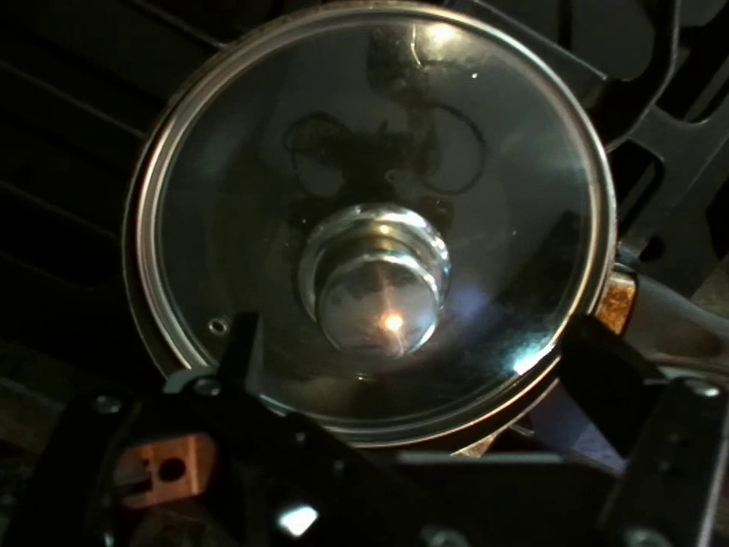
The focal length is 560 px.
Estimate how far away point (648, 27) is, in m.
0.308
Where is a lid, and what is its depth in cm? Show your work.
Pixel: (376, 202)
Edge pixels: (165, 117), (587, 311)
Size in pixels = sqrt((587 - 165)**2 + (311 - 117)**2) = 464 px
Real size ~ 17.5 cm
Depth = focal length * real size / size in pixels = 560 * 17.5 / 464 = 21.1 cm
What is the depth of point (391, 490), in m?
0.077
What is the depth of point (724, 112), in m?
0.274
